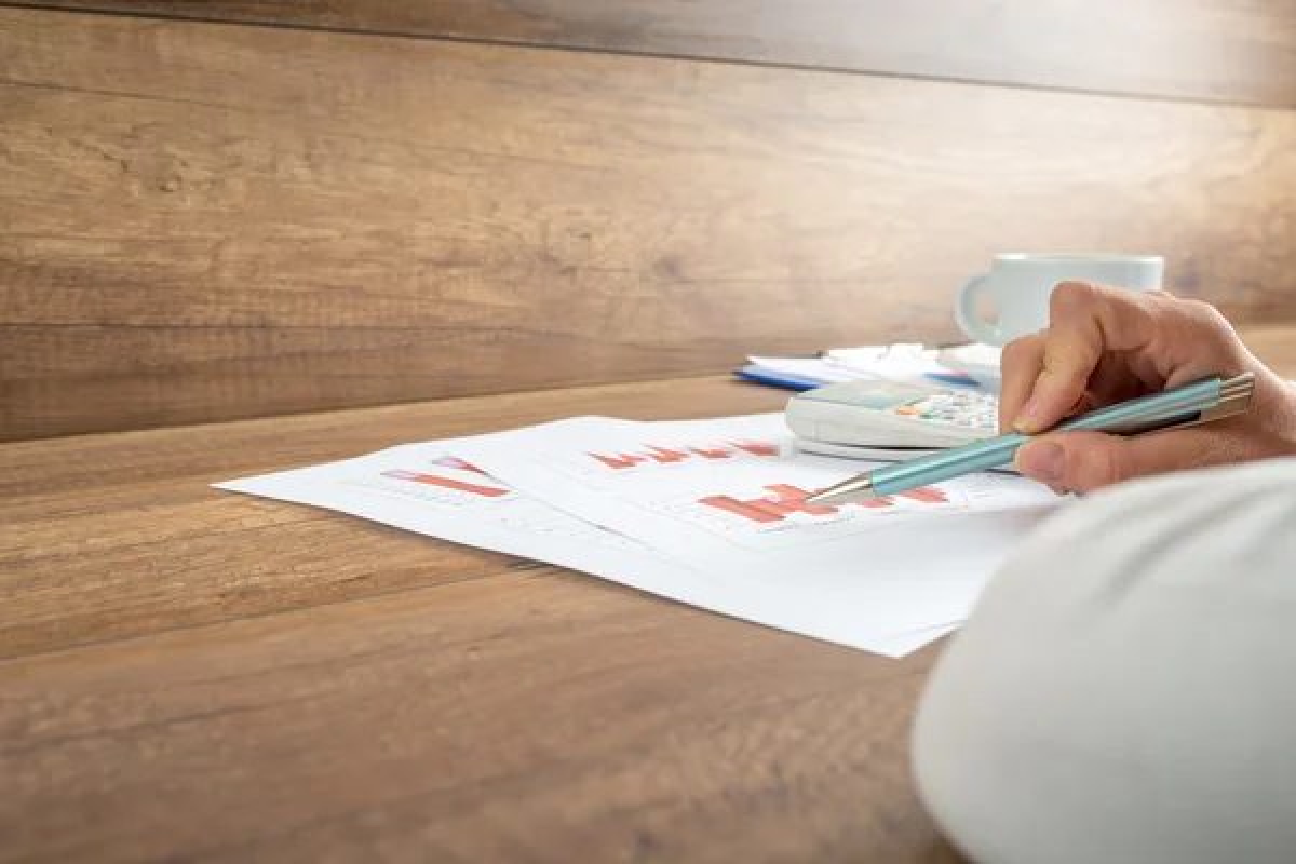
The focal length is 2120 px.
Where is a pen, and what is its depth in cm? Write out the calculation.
Position in the image: (1096, 420)
Edges: (806, 502), (1251, 385)
Size in the image = √((1251 − 806)² + (502 − 385)²) = 460 px
Actual size ≈ 15.4 cm
Depth = focal length × actual size ÷ size in the image = 2120 × 15.4 ÷ 460 = 71.0 cm
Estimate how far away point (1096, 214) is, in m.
1.247
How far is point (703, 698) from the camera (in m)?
0.554
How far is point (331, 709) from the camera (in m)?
0.548
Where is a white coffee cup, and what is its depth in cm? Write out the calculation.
Position in the image: (1037, 286)
Edges: (955, 312), (1161, 258)
Size in the image = √((1161 − 955)² + (312 − 258)²) = 213 px
Actual size ≈ 9.7 cm
Depth = focal length × actual size ÷ size in the image = 2120 × 9.7 ÷ 213 = 96.5 cm
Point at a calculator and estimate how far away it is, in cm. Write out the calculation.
Position in the image: (893, 415)
Edges: (785, 415), (996, 417)
Size in the image = √((996 − 785)² + (417 − 415)²) = 211 px
Actual size ≈ 8.0 cm
Depth = focal length × actual size ÷ size in the image = 2120 × 8.0 ÷ 211 = 80.4 cm
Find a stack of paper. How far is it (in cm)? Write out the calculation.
Position in the image: (700, 519)
Edges: (221, 487), (999, 558)
Size in the image = √((999 − 221)² + (558 − 487)²) = 781 px
Actual size ≈ 25.8 cm
Depth = focal length × actual size ÷ size in the image = 2120 × 25.8 ÷ 781 = 70.0 cm
